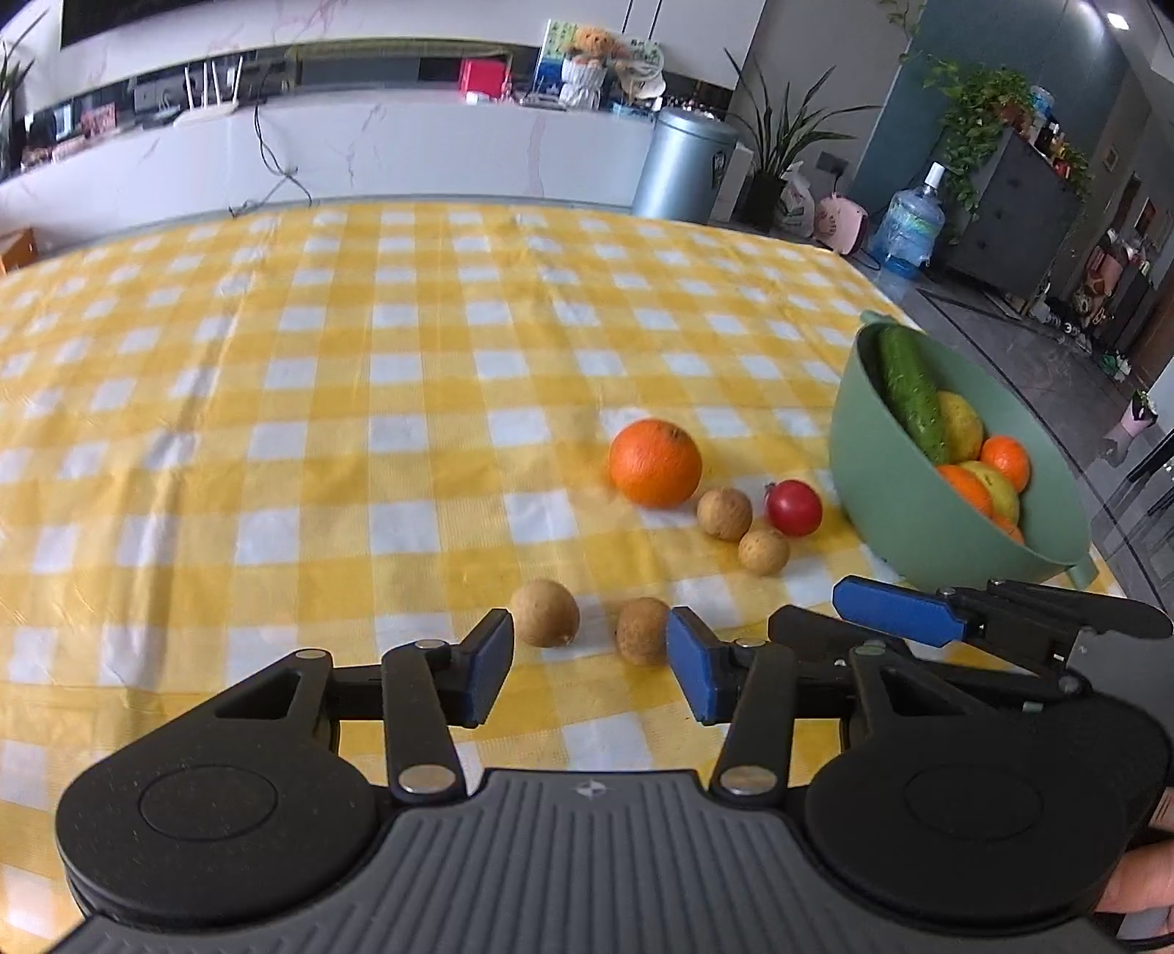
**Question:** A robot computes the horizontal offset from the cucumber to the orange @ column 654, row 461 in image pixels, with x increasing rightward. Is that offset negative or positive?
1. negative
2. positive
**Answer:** 1

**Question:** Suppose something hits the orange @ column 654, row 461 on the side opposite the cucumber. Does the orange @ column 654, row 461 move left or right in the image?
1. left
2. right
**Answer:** 2

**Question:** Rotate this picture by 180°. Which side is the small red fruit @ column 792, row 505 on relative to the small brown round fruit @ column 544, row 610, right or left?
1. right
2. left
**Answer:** 2

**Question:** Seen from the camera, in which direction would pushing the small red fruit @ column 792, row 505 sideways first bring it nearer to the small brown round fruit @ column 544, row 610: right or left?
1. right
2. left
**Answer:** 2

